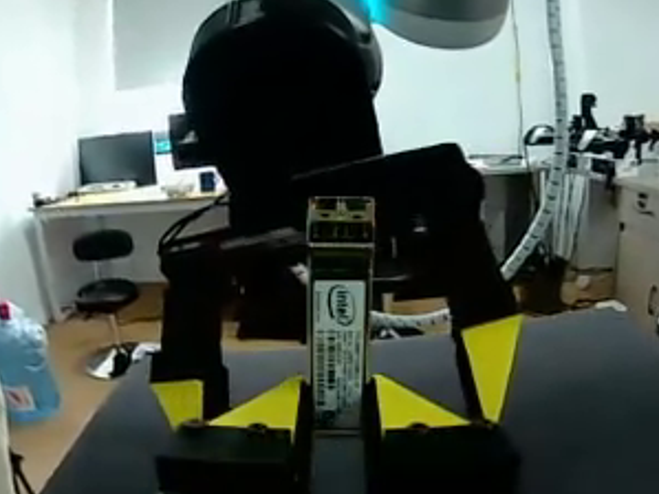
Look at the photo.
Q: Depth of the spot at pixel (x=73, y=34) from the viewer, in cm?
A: 266.8
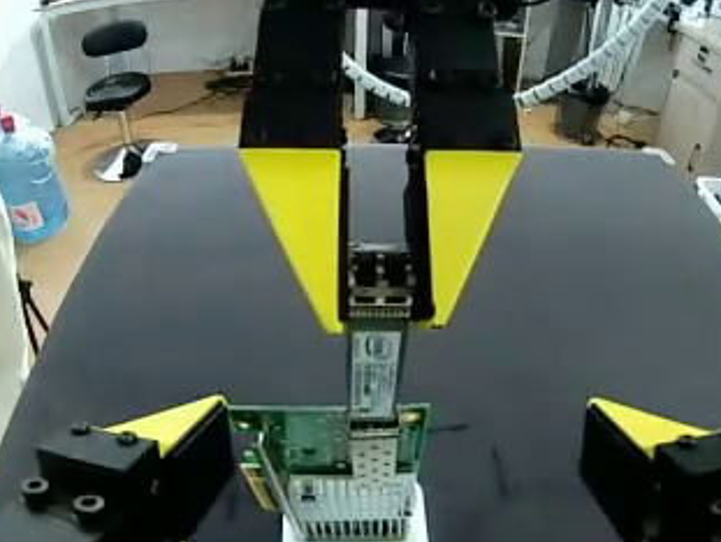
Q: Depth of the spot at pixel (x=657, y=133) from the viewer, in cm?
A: 179.0
